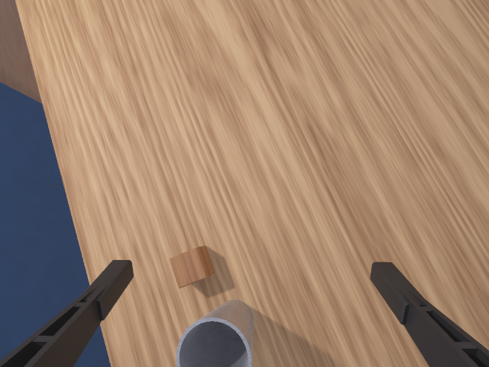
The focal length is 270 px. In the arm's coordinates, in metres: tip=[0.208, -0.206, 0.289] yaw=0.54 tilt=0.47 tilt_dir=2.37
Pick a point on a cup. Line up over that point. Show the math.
Cup: pixel (218, 338)
Spot straight below the gripper: (272, 244)
Gap right in the picture ≈ -0.061 m
Gap up in the picture ≈ -0.104 m
Picture right, in the arm's axes = (cos(yaw), sin(yaw)) = (cos(0.54), sin(0.54)) = (0.858, 0.514)
Picture up, in the arm's axes = (-sin(yaw), cos(yaw)) = (-0.514, 0.858)
Move = gap right × picture right + gap up × picture up = -0.061 × (0.858, 0.514) + (-0.104) × (-0.514, 0.858) = (0.001, -0.121) m
Target = tip + move = (0.208, -0.206) + (0.001, -0.121) = (0.209, -0.327) m
Length of the move = √(0.001² + (-0.121)²) = 0.121 m
Lined up before the move (within 0.02 m)? 0.121 ≥ 0.02, so no
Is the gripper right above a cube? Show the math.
Cube: pixel (192, 266)
Spot straight below the gripper: (272, 244)
Gap right in the picture ≈ -0.089 m
Gap up in the picture ≈ -0.025 m
Picture right, in the arm's axes = (cos(yaw), sin(yaw)) = (cos(0.54), sin(0.54)) = (0.858, 0.514)
Picture up, in the arm's axes = (-sin(yaw), cos(yaw)) = (-0.514, 0.858)
Move = gap right × picture right + gap up × picture up = -0.089 × (0.858, 0.514) + (-0.025) × (-0.514, 0.858) = (-0.064, -0.067) m
Target = tip + move = (0.208, -0.206) + (-0.064, -0.067) = (0.144, -0.273) m
Length of the move = √((-0.064)² + (-0.067)²) = 0.093 m
Lined up (within 0.02 m)? 0.093 ≥ 0.02, so no
